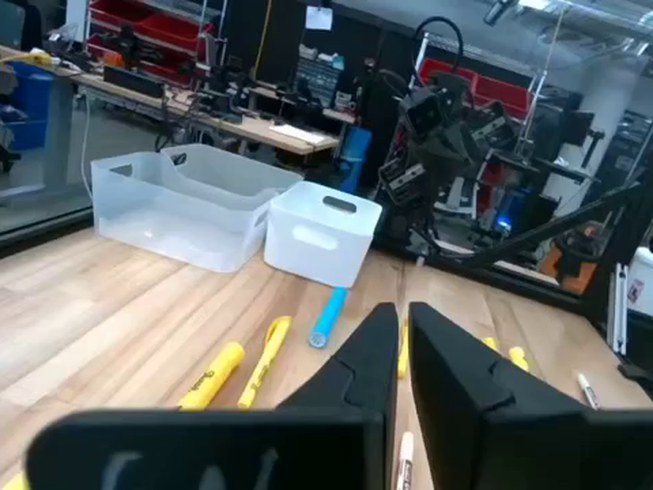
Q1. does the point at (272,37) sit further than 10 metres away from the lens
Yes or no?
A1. no

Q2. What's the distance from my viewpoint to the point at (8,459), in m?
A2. 0.258 metres

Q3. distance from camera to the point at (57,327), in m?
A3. 0.370 metres

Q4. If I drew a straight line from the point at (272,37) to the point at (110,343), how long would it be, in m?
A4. 4.766 metres

